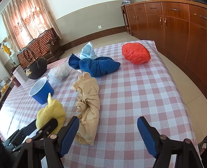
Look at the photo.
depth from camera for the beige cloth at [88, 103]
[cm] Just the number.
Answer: 16.2
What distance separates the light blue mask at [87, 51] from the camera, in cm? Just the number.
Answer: 27.1
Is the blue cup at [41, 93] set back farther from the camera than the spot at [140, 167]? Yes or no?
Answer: Yes
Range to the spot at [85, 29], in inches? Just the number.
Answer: 85.8
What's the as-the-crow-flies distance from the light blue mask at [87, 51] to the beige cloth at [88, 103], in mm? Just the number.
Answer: 175
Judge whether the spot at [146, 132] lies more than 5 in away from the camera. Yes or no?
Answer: No
